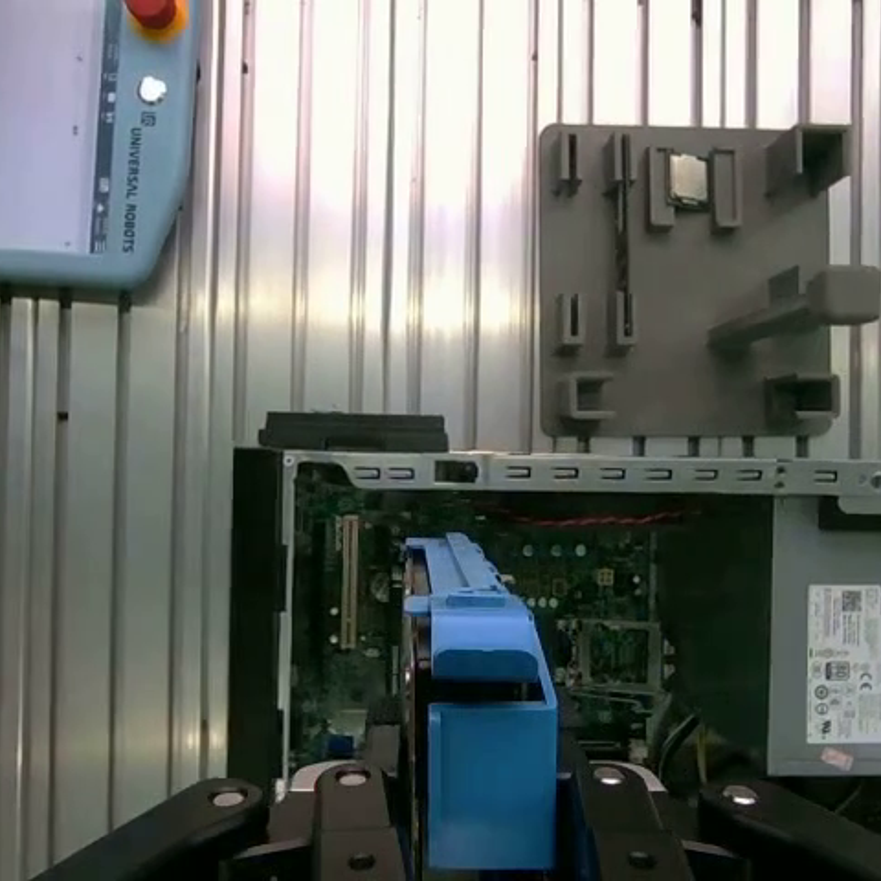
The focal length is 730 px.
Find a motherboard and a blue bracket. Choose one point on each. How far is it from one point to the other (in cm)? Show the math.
Motherboard: at (580, 568), depth ≈ 49.1 cm
Blue bracket: at (490, 747), depth ≈ 11.6 cm
Offset in the image plane ≈ 10.2 cm
Depth offset = 49.1 − 11.6 = 37.5 cm
Distance = √(offset in the image plane² + depth offset²) = √(10.2² + 37.5²) = 38.9 cm
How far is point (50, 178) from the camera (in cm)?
46.9
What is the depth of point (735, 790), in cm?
11.1
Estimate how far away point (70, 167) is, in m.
0.468
